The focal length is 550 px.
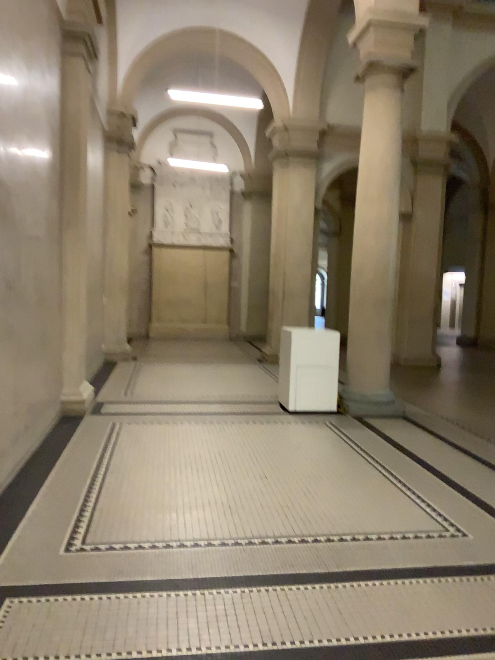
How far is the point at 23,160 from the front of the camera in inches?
161

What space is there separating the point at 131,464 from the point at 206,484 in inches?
29.1

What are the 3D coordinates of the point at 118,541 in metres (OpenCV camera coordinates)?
(-0.75, 1.23, 3.14)

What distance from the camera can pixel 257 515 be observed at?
11.7 feet

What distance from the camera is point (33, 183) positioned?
431 cm

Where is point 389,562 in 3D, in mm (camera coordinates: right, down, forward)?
(774, 1286, 3006)

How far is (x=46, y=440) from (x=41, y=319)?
3.62ft

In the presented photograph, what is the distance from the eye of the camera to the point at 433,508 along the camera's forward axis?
12.4 feet

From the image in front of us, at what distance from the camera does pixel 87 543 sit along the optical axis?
10.2 ft

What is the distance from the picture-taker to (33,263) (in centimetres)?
453

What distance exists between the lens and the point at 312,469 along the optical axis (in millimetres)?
4469

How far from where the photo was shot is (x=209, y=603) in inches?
101

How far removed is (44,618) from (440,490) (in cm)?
290

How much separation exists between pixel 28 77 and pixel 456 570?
4279mm

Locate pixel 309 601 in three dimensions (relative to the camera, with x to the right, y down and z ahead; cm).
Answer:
(29, 130, 261)

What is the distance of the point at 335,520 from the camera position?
352cm

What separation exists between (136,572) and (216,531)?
2.06ft
